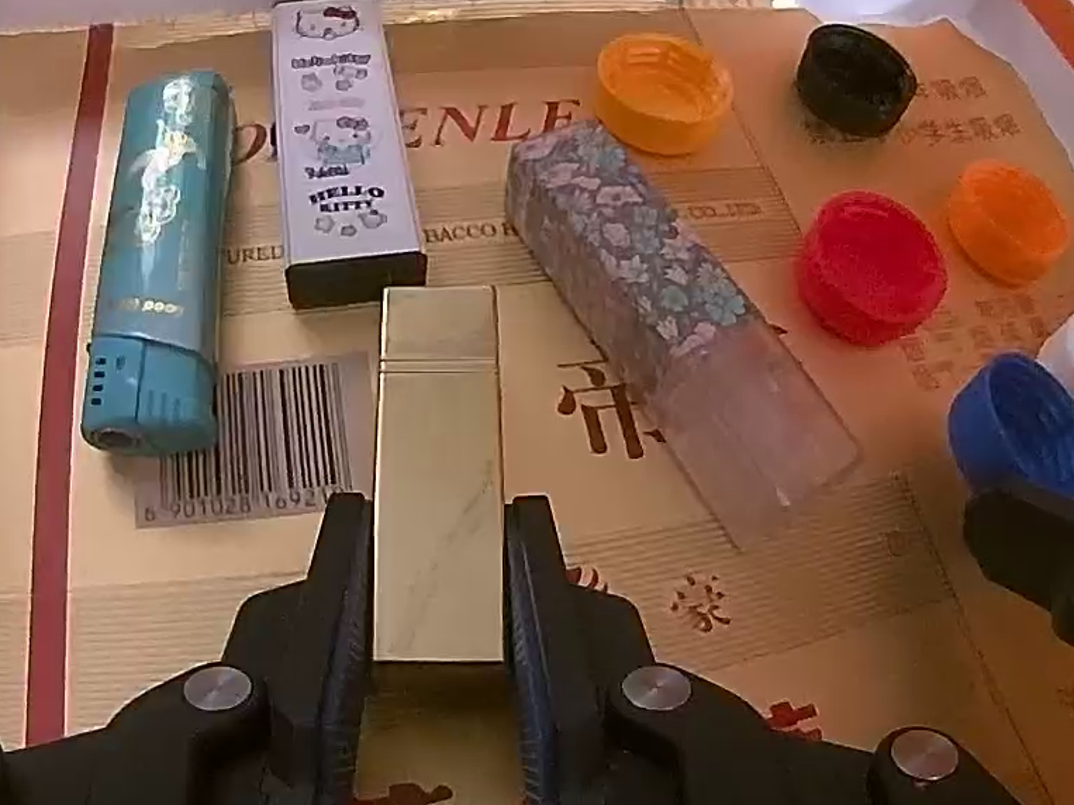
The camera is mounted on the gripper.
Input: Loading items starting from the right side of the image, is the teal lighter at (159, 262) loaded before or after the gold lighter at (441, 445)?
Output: after
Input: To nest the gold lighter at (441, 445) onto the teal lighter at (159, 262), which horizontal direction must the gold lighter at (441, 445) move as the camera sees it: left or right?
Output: left
